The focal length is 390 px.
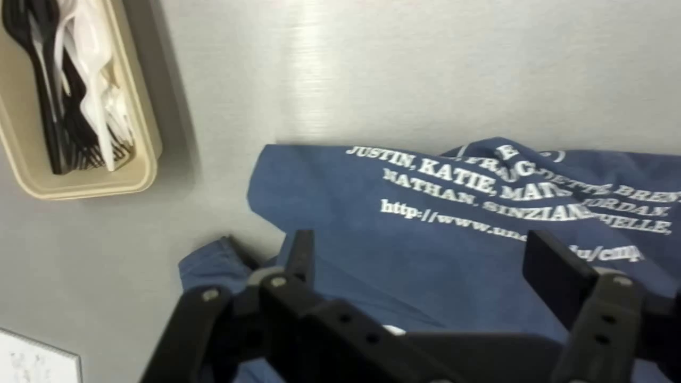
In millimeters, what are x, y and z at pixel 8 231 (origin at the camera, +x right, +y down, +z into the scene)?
(-390, 45, 457)

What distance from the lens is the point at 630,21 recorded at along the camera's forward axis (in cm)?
25.4

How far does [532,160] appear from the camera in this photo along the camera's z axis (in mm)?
278

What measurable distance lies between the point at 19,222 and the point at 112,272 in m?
0.128

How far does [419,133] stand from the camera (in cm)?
30.8

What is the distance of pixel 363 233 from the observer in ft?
0.974

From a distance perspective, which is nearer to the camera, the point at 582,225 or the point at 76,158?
the point at 582,225

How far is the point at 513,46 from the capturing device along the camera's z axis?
27.5 cm

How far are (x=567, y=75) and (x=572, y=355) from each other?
0.825 ft

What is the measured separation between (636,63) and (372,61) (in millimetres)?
178

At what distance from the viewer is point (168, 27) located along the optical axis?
0.336 m

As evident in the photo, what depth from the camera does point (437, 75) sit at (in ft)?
0.961

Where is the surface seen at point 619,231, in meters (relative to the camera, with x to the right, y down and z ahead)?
(0.197, 0.028, 0.279)

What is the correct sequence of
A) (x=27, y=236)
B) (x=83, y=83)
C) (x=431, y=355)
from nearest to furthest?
(x=431, y=355)
(x=83, y=83)
(x=27, y=236)

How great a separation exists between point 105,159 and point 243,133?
132 mm

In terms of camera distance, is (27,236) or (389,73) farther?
(27,236)

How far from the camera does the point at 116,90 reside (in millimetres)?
342
